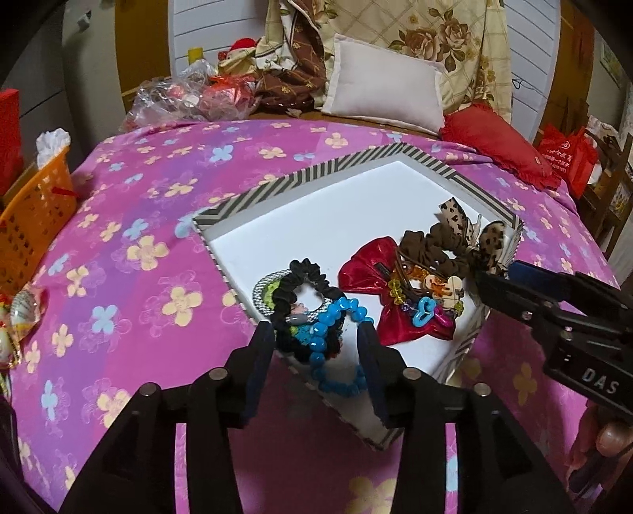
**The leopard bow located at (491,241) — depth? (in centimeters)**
I'd say 16.2 cm.

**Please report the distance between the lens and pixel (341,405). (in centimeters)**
Maybe 14.1 cm.

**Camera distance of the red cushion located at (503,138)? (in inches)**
Somewhere near 18.4 in.

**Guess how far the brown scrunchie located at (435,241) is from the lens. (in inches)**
The brown scrunchie located at (435,241) sits about 8.5 in away.

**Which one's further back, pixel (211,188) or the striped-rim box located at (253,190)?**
Farther: pixel (211,188)

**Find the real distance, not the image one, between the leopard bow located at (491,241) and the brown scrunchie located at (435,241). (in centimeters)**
About 6.1 cm.

